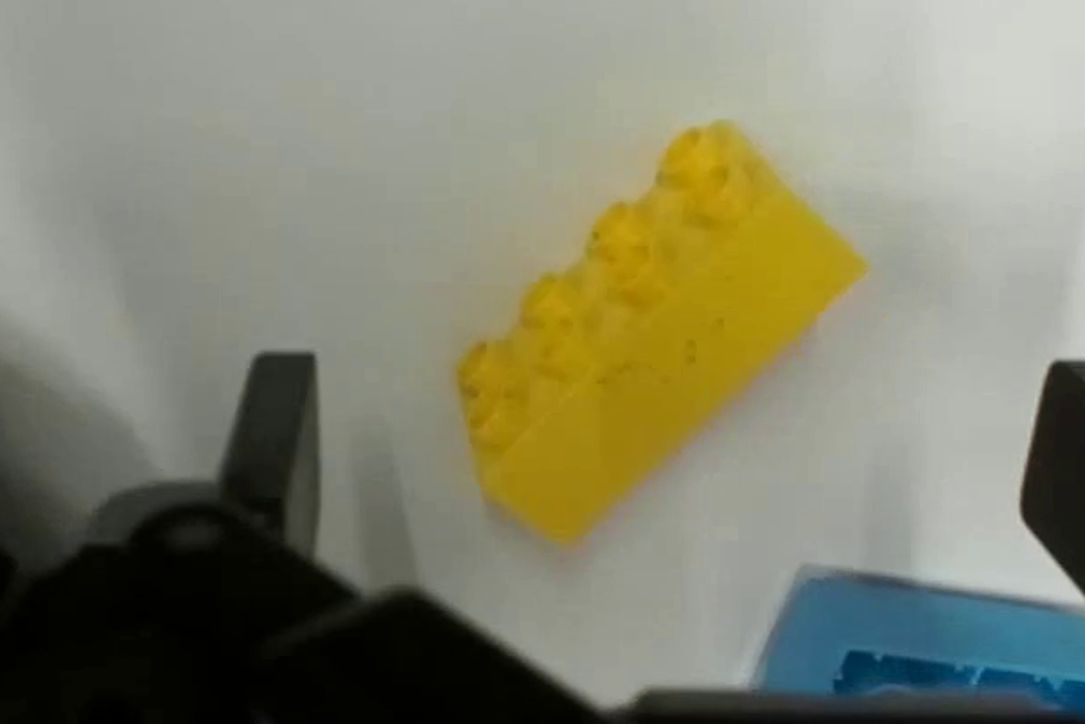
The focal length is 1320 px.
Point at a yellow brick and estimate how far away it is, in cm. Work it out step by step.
Position in the image: (714, 268)
Edge pixels: (482, 484), (786, 189)
Span in the image = √((786 − 482)² + (484 − 189)²) = 424 px
Physical span ≈ 8.4 cm
Depth = focal length × physical span / span in the image = 1320 × 8.4 / 424 = 26.2 cm
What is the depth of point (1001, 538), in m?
0.305
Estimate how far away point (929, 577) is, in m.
0.305
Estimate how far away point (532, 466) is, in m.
0.269
